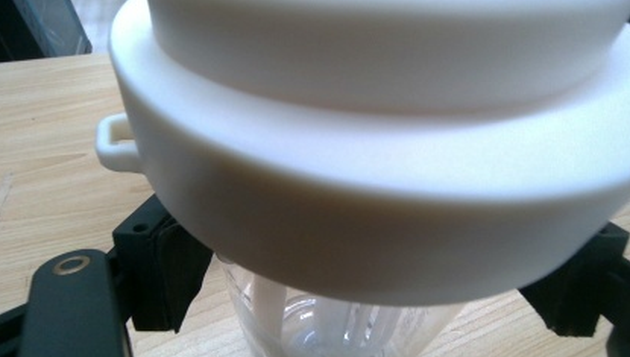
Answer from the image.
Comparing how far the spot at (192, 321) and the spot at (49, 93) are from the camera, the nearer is the spot at (192, 321).
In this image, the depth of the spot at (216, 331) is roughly 7.0 inches.
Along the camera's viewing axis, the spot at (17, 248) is 8.2 inches out.
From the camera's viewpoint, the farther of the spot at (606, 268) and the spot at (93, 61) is the spot at (93, 61).
